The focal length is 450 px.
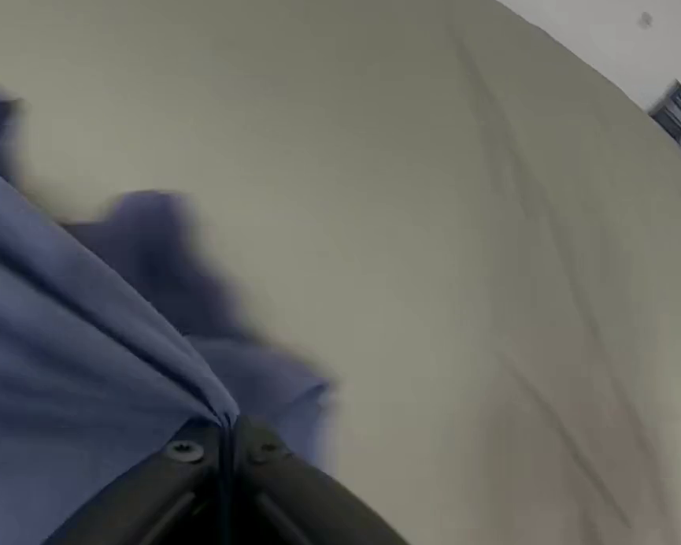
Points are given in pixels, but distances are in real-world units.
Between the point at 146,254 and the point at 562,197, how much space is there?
45.3cm

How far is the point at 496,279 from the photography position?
1.151 feet

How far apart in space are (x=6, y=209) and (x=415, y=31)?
539mm

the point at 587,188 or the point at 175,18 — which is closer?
the point at 175,18

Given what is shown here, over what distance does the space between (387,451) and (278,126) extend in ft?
0.77

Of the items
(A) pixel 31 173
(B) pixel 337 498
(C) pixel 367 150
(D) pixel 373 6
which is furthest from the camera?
(D) pixel 373 6

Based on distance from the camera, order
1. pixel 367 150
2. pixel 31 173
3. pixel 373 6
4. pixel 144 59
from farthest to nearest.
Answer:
1. pixel 373 6
2. pixel 367 150
3. pixel 144 59
4. pixel 31 173

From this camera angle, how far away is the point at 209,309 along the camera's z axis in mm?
227

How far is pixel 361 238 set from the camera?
30.3cm

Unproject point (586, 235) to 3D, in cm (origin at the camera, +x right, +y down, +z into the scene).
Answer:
(28.2, -3.5, 47.1)

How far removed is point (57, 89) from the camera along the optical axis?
0.798 ft

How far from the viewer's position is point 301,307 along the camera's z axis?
10.09 inches

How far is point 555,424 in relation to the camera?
0.31 meters

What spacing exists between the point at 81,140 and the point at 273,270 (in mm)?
146

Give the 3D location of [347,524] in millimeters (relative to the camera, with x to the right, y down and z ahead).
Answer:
(3, 43, 70)

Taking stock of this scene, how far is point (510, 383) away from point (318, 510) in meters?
0.27

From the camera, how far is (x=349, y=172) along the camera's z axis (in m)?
0.33

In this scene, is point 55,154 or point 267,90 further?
point 267,90

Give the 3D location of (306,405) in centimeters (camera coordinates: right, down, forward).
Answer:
(-1.5, 6.7, 21.9)

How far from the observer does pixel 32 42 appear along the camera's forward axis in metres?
0.25

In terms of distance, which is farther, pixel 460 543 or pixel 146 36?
pixel 146 36

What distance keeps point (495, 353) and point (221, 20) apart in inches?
14.43

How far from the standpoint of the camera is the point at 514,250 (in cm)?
38.3
